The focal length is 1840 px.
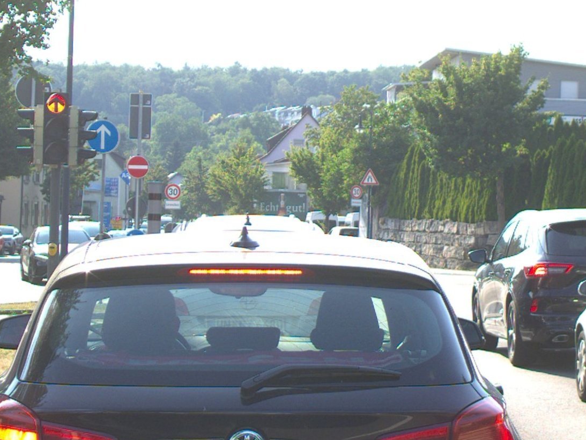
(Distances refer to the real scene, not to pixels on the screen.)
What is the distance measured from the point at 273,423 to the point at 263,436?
0.10 metres

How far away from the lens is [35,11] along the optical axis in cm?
1664

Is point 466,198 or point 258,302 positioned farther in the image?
point 466,198

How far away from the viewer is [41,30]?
684 inches

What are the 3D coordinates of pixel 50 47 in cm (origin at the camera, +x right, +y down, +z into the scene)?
(-223, -157, 1683)

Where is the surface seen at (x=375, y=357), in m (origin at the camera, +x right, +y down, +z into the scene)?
(0.24, 0.40, 5.39)

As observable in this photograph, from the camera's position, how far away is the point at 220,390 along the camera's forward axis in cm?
502

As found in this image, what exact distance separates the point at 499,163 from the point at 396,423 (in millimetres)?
57027

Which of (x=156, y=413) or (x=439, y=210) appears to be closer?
(x=156, y=413)

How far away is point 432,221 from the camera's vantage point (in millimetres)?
75872

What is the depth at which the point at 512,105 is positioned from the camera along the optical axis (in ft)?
202

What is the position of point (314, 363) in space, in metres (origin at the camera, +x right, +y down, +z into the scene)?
(0.06, 0.39, 5.04)

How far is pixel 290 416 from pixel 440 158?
7188 cm

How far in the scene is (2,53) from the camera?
16.9 metres

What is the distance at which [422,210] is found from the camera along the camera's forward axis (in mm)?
79135

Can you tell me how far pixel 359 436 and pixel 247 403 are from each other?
0.31 m

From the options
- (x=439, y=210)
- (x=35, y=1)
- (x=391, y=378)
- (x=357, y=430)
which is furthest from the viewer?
(x=439, y=210)

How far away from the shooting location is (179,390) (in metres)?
4.99

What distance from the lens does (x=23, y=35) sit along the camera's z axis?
16671 mm

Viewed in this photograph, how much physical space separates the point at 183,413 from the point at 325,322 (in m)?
0.52

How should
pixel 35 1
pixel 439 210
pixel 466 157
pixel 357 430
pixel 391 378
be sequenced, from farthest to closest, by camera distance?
pixel 439 210
pixel 466 157
pixel 35 1
pixel 391 378
pixel 357 430

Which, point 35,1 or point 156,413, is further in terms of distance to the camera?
point 35,1

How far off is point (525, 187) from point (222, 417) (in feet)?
201
